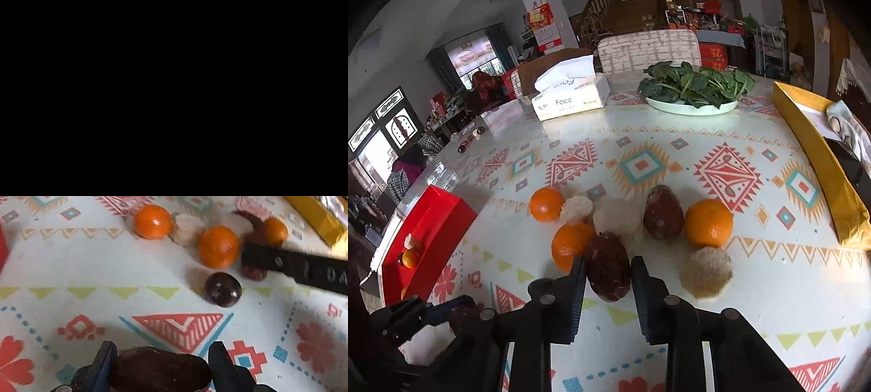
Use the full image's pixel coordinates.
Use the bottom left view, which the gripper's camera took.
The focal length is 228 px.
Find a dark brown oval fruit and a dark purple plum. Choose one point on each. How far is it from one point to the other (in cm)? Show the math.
Dark brown oval fruit: pixel (161, 380), depth ≈ 9.4 cm
Dark purple plum: pixel (222, 290), depth ≈ 15.4 cm
Difference in the image plane ≈ 5.7 cm
Depth difference = 15.4 − 9.4 = 6.0 cm
Distance = √(difference in the image plane² + depth difference²) = √(5.7² + 6.0²) = 8.3 cm
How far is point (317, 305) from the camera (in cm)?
19.3
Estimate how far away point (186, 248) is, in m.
0.205
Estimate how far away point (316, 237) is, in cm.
29.6
